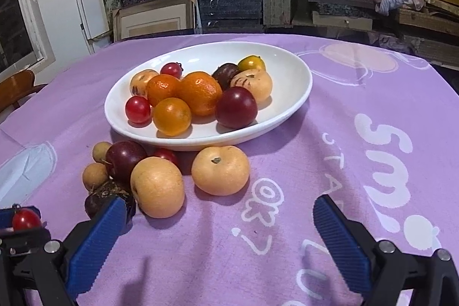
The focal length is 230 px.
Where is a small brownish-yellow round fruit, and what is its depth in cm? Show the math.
Pixel: (221, 170)
Endpoints: (191, 172), (249, 169)
Apparent span = sqrt((249 - 191)^2 + (172 - 169)^2) = 58 px
Actual span: about 4.4 cm
Depth = focal length * actual span / apparent span = 230 * 4.4 / 58 = 17.4 cm
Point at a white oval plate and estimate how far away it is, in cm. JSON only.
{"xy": [291, 75], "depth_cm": 28.3}
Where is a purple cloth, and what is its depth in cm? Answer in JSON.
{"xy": [234, 287], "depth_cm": 12.1}
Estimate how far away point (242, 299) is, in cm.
11.5
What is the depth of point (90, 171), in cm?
18.6
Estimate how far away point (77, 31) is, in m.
1.24
